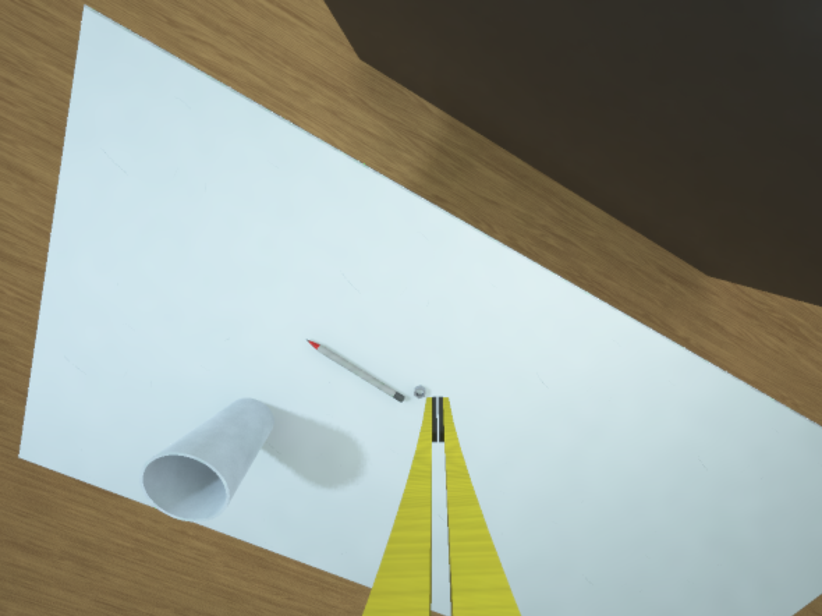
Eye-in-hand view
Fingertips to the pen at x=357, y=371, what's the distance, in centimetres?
~25.6 cm
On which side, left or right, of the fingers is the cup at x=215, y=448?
left
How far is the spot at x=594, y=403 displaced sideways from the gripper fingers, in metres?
right 0.183 m
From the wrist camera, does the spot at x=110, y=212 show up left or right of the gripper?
left
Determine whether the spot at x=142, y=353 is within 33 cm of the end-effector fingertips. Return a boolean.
false
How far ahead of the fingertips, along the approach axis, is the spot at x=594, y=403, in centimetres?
~21.3 cm
